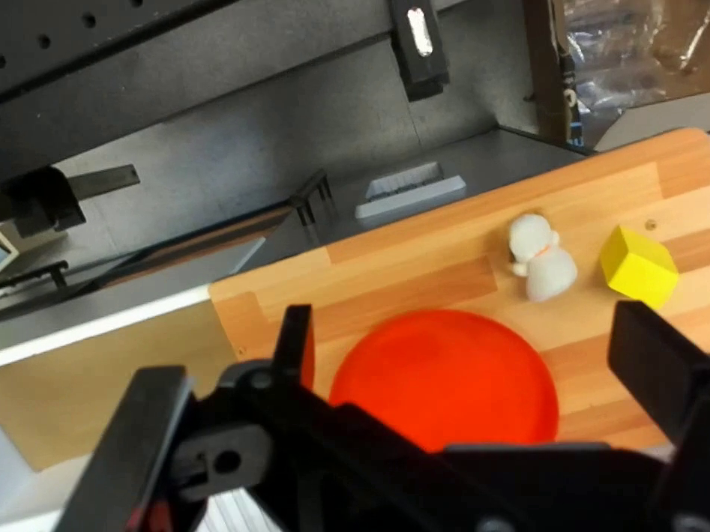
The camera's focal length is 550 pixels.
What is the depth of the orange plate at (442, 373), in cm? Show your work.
Physical span ~ 17.5 cm
Opposite edges: (331, 388), (547, 371)
Span in pixels = sqrt((547 - 331)**2 + (388 - 371)**2) = 217 px
Distance = focal length * physical span / span in pixels = 550 * 17.5 / 217 = 44.4 cm
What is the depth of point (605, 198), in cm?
40.9
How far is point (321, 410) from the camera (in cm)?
9.7
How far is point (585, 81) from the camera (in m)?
0.83
